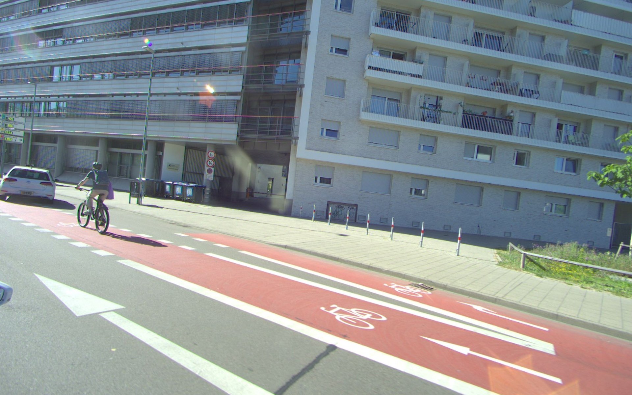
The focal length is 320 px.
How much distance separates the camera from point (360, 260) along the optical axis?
912cm

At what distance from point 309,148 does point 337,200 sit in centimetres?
400

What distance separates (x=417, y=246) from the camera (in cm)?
1276

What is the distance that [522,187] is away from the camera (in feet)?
79.0

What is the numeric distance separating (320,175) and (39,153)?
100ft

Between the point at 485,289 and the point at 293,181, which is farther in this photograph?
the point at 293,181

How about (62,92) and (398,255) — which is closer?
(398,255)

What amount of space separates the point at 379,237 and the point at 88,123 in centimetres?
2796

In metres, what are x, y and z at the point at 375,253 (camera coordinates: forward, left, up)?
(10.36, -1.85, -1.46)

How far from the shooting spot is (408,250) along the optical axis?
38.2ft

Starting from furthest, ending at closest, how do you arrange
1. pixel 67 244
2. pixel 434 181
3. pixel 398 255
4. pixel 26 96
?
pixel 26 96, pixel 434 181, pixel 398 255, pixel 67 244

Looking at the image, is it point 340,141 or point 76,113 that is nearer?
point 340,141

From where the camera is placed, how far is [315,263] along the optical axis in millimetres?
8534

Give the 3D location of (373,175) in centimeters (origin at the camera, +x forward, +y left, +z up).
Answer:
(2329, -398, 212)

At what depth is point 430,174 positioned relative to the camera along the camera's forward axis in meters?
23.1

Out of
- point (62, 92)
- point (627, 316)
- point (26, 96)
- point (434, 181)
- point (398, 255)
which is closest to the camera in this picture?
point (627, 316)

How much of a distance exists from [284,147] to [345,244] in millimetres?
12958

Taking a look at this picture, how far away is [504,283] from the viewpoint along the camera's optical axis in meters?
7.82

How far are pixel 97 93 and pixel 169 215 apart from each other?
19456 mm

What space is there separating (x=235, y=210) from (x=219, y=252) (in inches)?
550

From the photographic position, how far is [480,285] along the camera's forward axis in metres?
7.37

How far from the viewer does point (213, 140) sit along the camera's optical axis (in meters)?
23.3

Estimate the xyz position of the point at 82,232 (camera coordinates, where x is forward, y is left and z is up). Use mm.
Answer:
(8678, 6285, -667)
